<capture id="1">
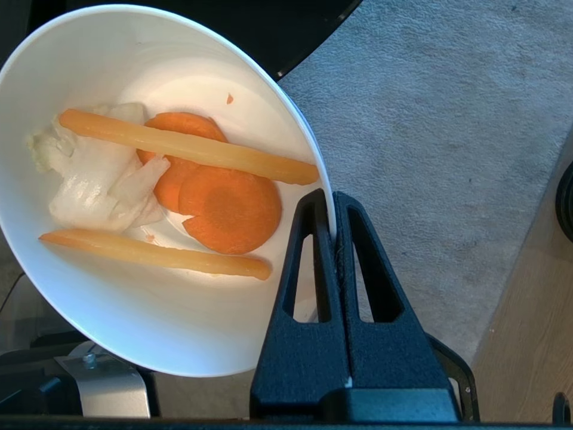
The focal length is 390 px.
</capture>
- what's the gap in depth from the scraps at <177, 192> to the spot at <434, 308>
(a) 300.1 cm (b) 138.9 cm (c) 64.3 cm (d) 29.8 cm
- (c)
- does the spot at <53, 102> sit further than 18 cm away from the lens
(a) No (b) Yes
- (a)
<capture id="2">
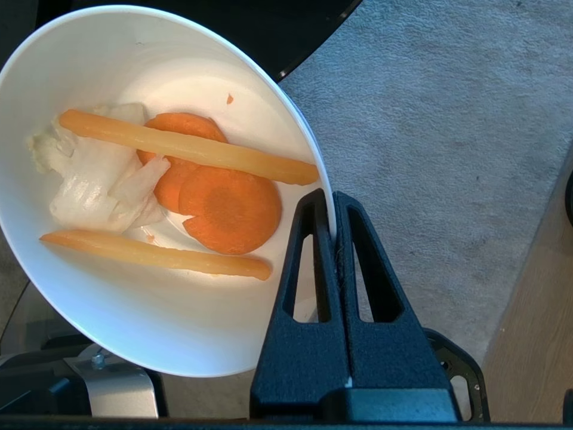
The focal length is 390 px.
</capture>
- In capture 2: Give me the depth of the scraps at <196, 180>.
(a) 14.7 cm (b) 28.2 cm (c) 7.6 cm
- (a)
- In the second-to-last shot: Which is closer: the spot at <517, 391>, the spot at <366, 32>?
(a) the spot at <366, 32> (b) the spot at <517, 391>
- (a)
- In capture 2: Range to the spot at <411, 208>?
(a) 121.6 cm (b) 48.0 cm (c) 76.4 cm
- (c)
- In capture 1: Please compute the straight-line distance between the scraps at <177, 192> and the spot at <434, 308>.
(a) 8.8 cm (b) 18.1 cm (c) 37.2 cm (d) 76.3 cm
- (d)
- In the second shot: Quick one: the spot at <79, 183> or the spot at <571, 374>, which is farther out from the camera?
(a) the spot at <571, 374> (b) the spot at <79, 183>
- (a)
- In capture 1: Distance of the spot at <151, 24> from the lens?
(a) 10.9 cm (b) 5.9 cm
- (a)
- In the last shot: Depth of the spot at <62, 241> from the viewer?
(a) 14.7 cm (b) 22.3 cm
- (a)
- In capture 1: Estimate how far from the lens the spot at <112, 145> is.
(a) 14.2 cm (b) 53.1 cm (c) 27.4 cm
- (a)
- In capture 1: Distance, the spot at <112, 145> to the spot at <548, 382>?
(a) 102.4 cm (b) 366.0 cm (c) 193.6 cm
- (a)
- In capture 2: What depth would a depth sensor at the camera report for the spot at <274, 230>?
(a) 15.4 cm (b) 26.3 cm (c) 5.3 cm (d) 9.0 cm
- (a)
